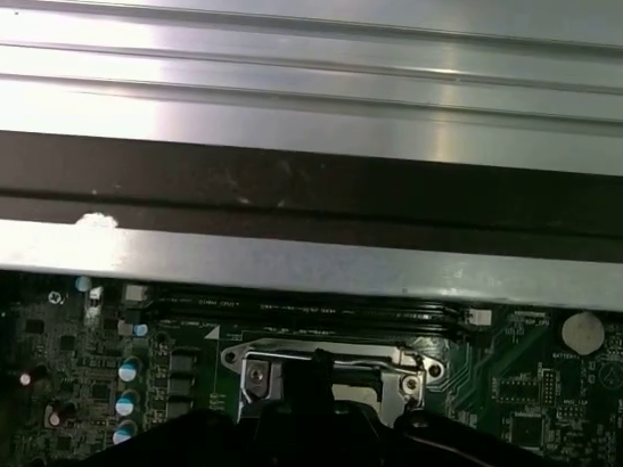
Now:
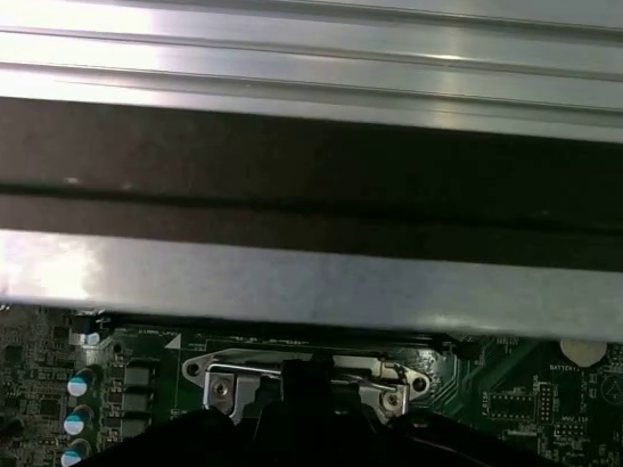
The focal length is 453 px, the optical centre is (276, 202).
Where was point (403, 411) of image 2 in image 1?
[420, 395]
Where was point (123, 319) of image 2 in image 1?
[169, 311]
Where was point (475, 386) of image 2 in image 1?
[485, 372]
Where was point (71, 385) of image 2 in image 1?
[121, 371]
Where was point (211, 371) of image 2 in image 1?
[247, 359]
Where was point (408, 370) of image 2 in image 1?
[425, 358]
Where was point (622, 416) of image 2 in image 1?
[618, 399]
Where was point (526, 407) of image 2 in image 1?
[532, 391]
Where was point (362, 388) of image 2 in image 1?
[384, 374]
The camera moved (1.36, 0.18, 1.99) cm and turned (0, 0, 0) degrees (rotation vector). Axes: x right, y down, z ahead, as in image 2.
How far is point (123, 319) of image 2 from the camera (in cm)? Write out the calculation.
Match in image 1: (169, 311)
Lens distortion: small
Corrected for the turn = (169, 311) rotated by (0, 0, 0) degrees = (169, 311)
Shift in x = 169 - 123 = 46 px
Pixels from centre = 169 - 276 = -107 px
Depth = (focal length · move right - pixels from centre · move ahead) / shift = (453 · 1.36 - (-107) · 1.99) / 46 = (616.08 - (-212.93)) / 46 = 829.01 / 46 = 18.0 cm
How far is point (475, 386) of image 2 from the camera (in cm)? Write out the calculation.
Match in image 1: (485, 372)
Lens distortion: small
Corrected for the turn = (485, 372) rotated by (0, 0, 0) degrees = (485, 372)
Shift in y = 372 - 386 = -14 px
Pixels from centre = 372 - 202 = 170 px
Depth = (focal length · move down - pixels from centre · move ahead) / shift = (453 · 0.18 - 170 · 1.99) / (-14) = (81.54 - 338.3) / (-14) = -256.76 / (-14) = 18.3 cm
